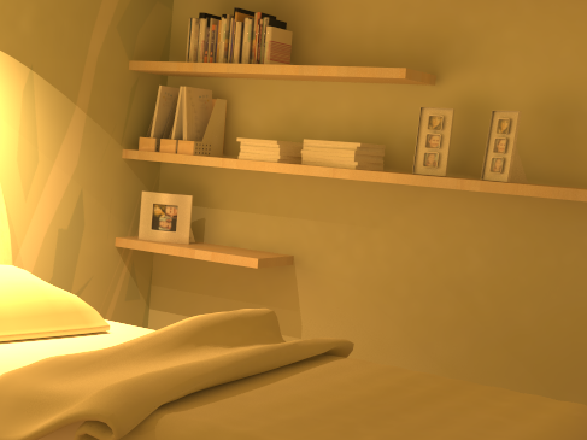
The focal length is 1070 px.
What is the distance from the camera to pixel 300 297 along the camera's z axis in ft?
15.3

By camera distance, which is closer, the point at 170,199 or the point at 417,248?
the point at 417,248

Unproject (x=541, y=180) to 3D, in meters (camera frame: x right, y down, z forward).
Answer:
(0.93, -0.15, 4.17)

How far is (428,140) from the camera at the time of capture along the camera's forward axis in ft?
13.8

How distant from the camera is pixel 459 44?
14.1 feet

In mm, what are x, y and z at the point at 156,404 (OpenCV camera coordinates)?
(-306, 409, 2382)

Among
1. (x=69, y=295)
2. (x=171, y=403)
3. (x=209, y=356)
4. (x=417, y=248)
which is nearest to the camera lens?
(x=171, y=403)

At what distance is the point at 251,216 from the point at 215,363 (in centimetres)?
215

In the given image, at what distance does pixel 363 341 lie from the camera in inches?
179

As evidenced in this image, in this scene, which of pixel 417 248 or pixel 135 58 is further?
pixel 135 58

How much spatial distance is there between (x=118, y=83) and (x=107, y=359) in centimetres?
214

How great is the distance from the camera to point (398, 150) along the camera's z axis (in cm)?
444

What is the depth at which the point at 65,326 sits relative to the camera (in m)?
3.35

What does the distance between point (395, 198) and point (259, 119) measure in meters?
0.73

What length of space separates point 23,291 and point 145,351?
60cm

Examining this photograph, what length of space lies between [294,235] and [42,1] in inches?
57.8

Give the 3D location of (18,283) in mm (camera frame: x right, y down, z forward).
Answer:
(-873, 206, 3347)

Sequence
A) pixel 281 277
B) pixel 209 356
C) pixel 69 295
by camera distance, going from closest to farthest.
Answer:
pixel 209 356 < pixel 69 295 < pixel 281 277

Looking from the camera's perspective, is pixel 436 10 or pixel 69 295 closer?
pixel 69 295

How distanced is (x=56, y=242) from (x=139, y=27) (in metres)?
1.07

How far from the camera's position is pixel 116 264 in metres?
4.81

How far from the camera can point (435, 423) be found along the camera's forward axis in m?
2.58

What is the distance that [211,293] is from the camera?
490cm
